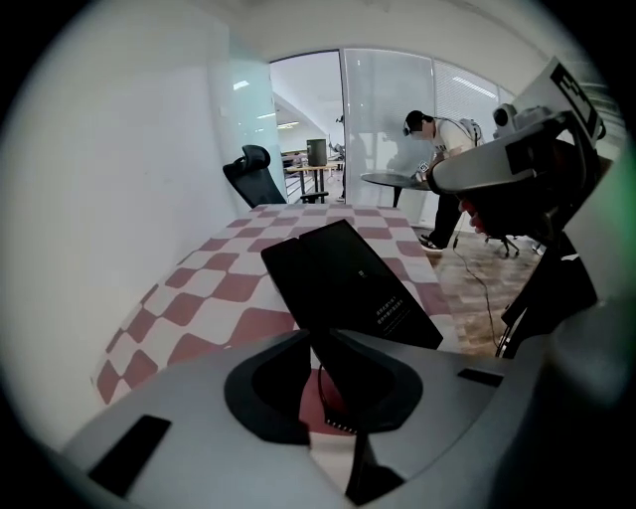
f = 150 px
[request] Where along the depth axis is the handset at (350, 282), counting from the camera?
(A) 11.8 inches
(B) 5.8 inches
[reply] B
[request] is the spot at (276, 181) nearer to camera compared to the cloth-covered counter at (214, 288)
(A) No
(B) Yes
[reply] A
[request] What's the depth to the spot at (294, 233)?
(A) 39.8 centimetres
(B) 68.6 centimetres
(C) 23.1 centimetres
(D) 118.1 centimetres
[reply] A
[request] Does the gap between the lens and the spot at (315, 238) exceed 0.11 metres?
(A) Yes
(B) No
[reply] A
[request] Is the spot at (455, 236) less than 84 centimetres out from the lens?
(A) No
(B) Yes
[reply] A
